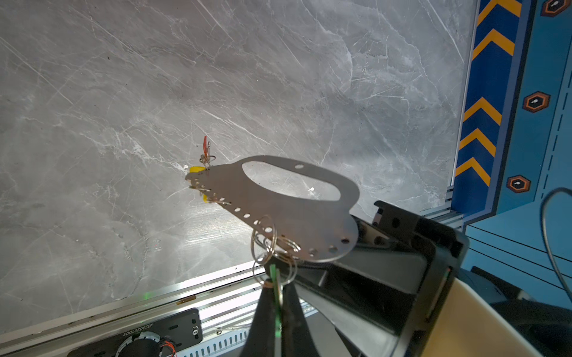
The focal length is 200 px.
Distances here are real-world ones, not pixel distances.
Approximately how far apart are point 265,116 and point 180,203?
0.669 ft

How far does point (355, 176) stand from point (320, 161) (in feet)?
0.35

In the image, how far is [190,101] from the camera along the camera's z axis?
0.32 m

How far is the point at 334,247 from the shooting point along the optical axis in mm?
108

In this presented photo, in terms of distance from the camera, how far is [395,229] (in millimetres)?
142

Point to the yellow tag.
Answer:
(197, 169)

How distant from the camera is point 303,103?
0.39m

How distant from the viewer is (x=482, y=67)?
578 mm

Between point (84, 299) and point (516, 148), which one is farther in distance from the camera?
point (516, 148)

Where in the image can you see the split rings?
[272,244]

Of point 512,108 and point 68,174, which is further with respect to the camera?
point 512,108

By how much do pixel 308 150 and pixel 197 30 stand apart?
263mm

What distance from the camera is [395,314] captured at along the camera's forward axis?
11.6 centimetres

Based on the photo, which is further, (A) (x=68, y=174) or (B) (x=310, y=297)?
(A) (x=68, y=174)

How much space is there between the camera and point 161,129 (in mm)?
310

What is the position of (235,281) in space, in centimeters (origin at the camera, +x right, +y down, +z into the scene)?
(-9.2, 21.0, 42.2)

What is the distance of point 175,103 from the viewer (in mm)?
311

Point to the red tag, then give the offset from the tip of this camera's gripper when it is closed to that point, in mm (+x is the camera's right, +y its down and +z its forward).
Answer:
(205, 145), offset (-120, -96, 235)

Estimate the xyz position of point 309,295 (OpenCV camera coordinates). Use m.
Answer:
(0.017, 0.062, 0.111)

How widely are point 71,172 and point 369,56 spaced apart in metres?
0.55
